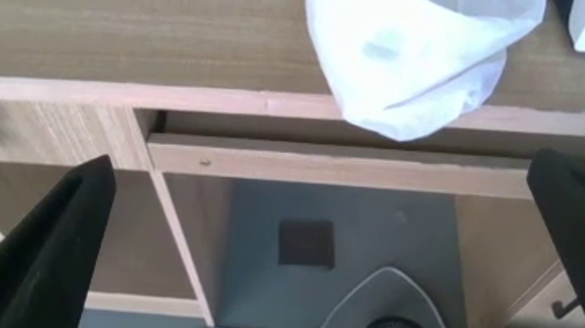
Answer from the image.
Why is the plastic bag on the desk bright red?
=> It's white, not red.
Which is nearest the camera out of the bag at 416,4 and the spot at pixel 174,129? Use a full sentence.
=> The bag at 416,4 and the spot at pixel 174,129 differ in depth, and the closer of them is the bag at 416,4.
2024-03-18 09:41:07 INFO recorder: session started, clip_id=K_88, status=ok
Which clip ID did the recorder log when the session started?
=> The recorder logged the clip ID K_88.
How much extra distance from the camera does the spot at pixel 155,320 have compared with the spot at pixel 563,4 in meters? A rough figure will do. Use a full sentence.
=> With the spot at pixel 563,4 set to zero depth, the spot at pixel 155,320 sits at 0.53 m.
Could you estimate how far the spot at pixel 312,309 is from the camera in meters? A rough figure will do. Use a full sentence.
=> The spot at pixel 312,309 has a depth from the camera of 1.04 m.
Who is nearer to the camera, the spot at pixel 434,67 or the spot at pixel 278,237? Use a full sentence.
=> Depth-wise, of the spot at pixel 434,67 and the spot at pixel 278,237, the nearer is the spot at pixel 434,67.
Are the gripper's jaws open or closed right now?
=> Open
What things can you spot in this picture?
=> Wooden desk, white plastic bag, cable, gripper fingers
